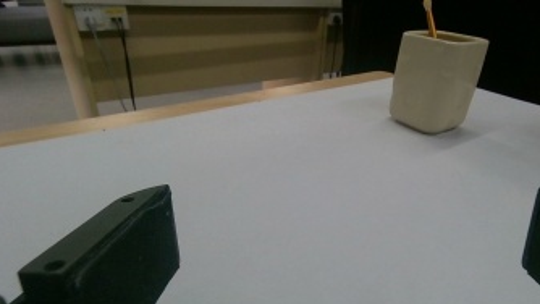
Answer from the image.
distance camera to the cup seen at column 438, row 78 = 39.6 centimeters
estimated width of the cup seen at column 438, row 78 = 9.8 centimeters
